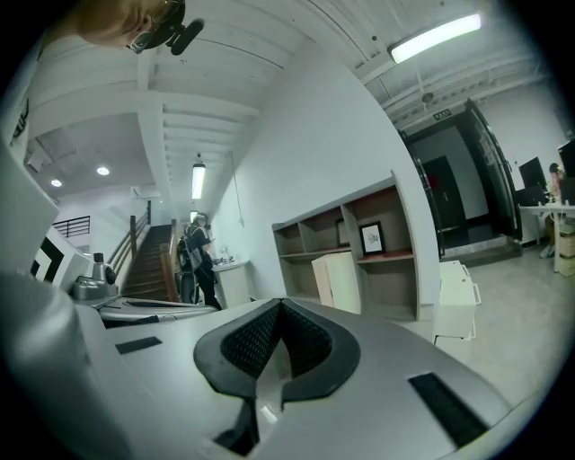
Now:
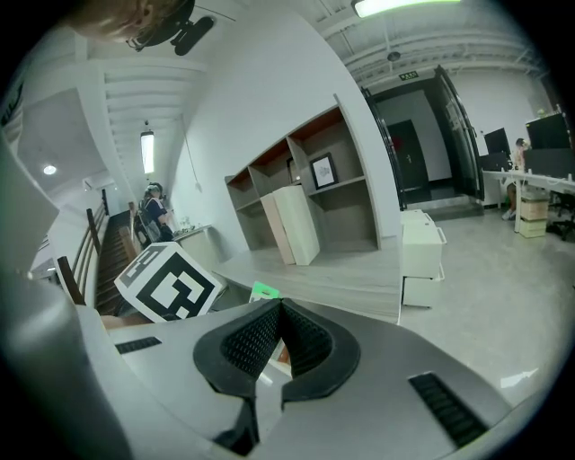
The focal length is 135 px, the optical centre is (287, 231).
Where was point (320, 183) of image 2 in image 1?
[367, 249]
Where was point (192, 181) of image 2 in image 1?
[236, 215]
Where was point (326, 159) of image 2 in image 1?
[376, 227]
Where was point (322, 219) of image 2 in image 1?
[366, 282]
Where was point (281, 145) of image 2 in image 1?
[333, 210]
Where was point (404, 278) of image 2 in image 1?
[436, 336]
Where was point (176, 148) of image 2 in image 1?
[223, 181]
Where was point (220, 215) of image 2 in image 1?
[260, 253]
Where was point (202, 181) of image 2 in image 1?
[246, 218]
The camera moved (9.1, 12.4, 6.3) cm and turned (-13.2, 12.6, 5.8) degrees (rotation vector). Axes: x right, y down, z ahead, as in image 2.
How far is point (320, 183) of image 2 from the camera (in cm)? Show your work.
In image 1: (367, 249)
Lens distortion: too large to triangulate
Depth by eye ≈ 58.6 cm
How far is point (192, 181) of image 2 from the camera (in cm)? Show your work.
In image 1: (236, 215)
Lens distortion: too large to triangulate
Depth by eye ≈ 151.6 cm
